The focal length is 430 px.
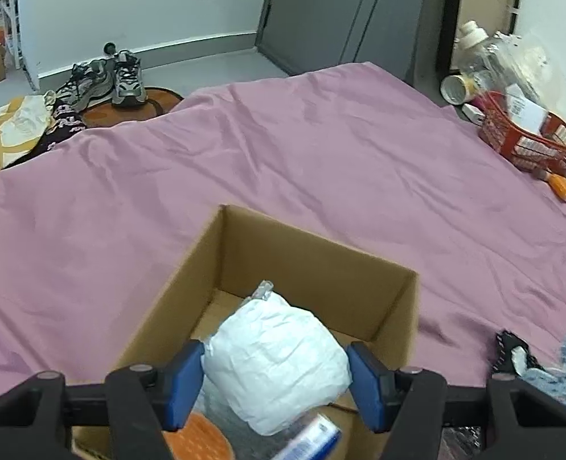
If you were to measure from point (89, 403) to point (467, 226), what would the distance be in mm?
469

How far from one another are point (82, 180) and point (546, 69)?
96.9cm

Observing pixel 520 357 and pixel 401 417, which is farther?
pixel 520 357

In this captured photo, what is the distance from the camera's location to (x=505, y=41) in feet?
2.68

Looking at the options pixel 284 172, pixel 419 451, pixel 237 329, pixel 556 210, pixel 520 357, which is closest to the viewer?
pixel 419 451

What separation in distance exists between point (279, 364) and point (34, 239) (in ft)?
1.04

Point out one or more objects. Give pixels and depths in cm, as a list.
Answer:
- red basket (530, 139): 59.3 cm
- orange plush (200, 441): 19.3 cm
- open cardboard box (316, 262): 30.2 cm
- pink bedsheet (339, 153): 50.4 cm
- blue-white pack (308, 438): 22.0 cm

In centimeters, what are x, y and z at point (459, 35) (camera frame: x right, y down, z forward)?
(34.1, -37.9, 70.6)

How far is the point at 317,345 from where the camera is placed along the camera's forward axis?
12.8cm

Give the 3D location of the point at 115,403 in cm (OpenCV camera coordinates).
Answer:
(-3.5, 3.6, 7.8)

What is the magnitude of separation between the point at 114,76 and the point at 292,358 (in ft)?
4.34

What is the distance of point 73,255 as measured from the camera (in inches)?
13.44

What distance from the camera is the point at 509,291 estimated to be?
1.360 ft

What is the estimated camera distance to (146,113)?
1.20m

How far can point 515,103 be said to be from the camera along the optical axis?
0.64 meters

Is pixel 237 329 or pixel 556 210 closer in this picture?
pixel 237 329

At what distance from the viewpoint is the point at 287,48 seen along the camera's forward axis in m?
1.55

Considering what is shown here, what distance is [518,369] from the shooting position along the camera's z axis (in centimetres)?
31.6
